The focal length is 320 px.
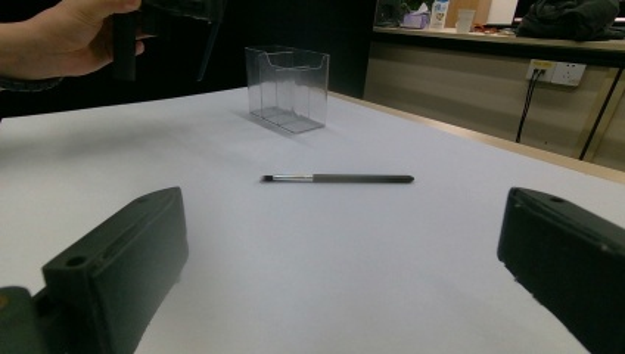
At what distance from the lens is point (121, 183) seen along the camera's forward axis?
0.31 metres

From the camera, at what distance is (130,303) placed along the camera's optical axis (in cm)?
6.3

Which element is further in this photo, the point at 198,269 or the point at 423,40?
the point at 423,40

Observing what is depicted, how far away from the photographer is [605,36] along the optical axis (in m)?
1.14

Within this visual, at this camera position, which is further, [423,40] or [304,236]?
[423,40]

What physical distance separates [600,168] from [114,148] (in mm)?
611

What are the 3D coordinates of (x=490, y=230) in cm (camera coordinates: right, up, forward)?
(14.2, -4.3, 25.5)

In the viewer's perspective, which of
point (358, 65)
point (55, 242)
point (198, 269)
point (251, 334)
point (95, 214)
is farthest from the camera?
point (358, 65)

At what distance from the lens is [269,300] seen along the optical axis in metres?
0.19

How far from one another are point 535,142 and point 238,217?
1.46m

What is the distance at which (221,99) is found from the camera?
1.939ft

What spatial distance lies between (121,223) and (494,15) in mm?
2232

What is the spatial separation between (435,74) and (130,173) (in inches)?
59.19

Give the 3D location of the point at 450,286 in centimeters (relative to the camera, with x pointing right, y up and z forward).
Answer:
(8.8, -7.0, 20.3)

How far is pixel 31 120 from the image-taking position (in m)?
0.48

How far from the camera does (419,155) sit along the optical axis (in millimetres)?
383

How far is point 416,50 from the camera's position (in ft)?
5.09

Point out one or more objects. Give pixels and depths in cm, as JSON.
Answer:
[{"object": "black brush", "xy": [336, 177], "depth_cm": 32.1}, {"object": "organizer", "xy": [286, 89], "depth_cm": 41.9}]
